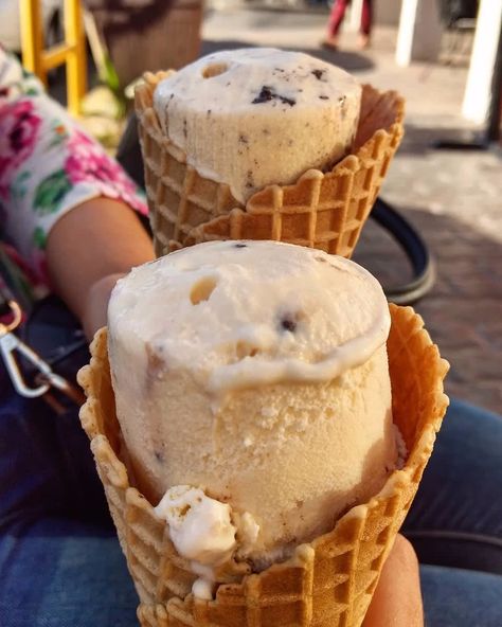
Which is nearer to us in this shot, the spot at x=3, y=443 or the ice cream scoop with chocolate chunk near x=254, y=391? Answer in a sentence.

In this photo, of the spot at x=3, y=443 and the ice cream scoop with chocolate chunk near x=254, y=391, the one closer to the camera is the ice cream scoop with chocolate chunk near x=254, y=391.

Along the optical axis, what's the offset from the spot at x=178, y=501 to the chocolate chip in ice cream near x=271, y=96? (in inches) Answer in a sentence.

Relative to the spot at x=178, y=501, the chocolate chip in ice cream near x=271, y=96 is further back by 2 in.

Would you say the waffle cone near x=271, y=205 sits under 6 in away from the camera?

no

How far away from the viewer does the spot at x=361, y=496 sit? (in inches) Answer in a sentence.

The camera sees the spot at x=361, y=496 at a depth of 10 in.

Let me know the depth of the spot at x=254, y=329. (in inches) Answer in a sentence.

The image puts the spot at x=254, y=329 at a depth of 10 in.

